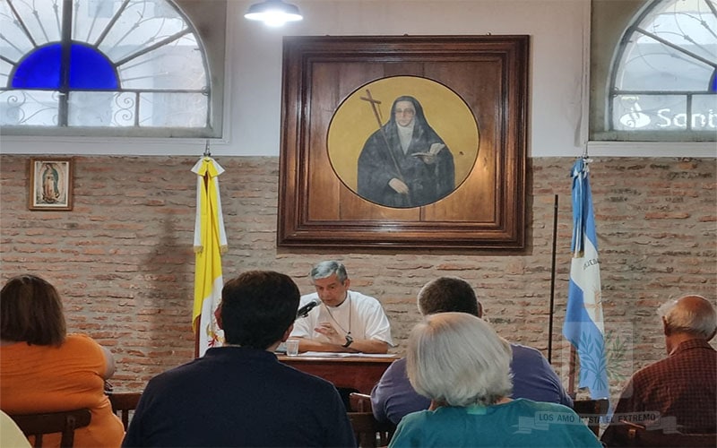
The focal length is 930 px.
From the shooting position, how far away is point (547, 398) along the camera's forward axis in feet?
11.7

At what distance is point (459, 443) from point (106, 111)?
264 inches

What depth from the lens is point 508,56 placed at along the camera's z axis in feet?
26.4

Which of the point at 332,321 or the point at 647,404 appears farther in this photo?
the point at 332,321

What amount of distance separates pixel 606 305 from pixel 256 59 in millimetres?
3729

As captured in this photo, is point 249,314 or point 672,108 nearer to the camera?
point 249,314

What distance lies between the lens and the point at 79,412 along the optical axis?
3580mm

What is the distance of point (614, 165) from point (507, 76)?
1.19m

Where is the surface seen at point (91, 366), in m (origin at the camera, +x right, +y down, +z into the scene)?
(-1.12, 0.60, 3.89)

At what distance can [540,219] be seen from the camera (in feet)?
26.1

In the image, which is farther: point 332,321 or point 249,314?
point 332,321

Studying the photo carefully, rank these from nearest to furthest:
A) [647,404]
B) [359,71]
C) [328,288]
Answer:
1. [647,404]
2. [328,288]
3. [359,71]

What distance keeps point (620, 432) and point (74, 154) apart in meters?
5.88

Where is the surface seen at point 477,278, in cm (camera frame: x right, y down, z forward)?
(102, 47, 798)

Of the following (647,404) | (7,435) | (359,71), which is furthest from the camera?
(359,71)

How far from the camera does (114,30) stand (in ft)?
28.2

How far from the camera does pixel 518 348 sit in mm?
3650

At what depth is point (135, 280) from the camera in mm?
8258

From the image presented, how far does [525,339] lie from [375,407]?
448cm

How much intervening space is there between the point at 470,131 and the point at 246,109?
6.50 feet

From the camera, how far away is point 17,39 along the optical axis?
28.2ft

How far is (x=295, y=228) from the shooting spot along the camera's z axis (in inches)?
318

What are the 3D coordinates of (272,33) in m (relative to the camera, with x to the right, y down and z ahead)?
(-0.76, -1.70, 8.26)
